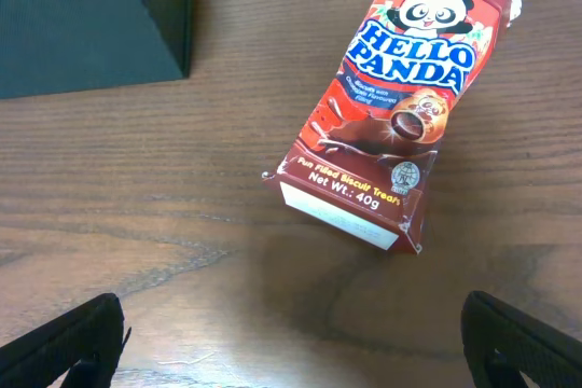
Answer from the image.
<question>What is the current distance between the fingertips and the Hello Panda packet at pixel (x=388, y=119) (mm)? Roughly is fine.</question>
<answer>Approximately 94 millimetres.</answer>
<question>What is the current distance between the fingertips and the container at pixel (x=65, y=43) (mm)? Roughly is fine.</question>
<answer>Approximately 184 millimetres.</answer>
